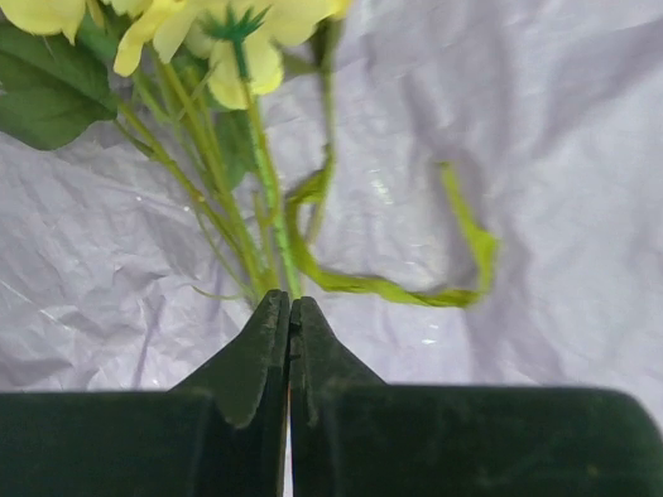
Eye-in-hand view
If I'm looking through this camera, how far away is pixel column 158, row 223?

Approximately 0.219 m.

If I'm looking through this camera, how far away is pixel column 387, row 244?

Approximately 0.272 m.

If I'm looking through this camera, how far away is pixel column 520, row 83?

Approximately 0.231 m.

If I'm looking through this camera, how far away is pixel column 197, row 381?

Approximately 0.085 m.

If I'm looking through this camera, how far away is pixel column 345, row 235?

Approximately 0.260 m.

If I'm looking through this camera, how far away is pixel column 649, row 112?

Approximately 0.221 m.

